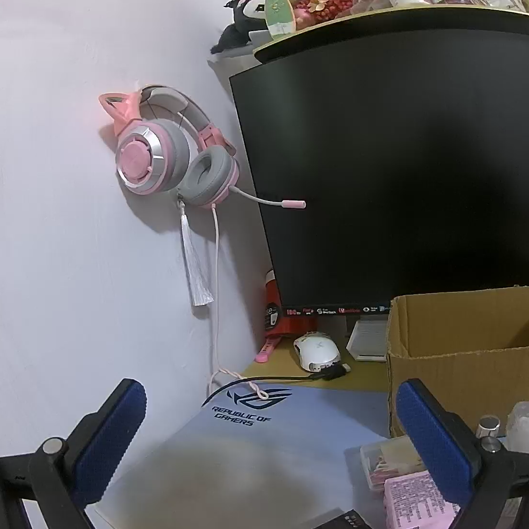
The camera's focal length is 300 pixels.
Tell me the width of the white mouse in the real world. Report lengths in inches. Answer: 2.4
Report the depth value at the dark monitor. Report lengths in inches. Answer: 10.8
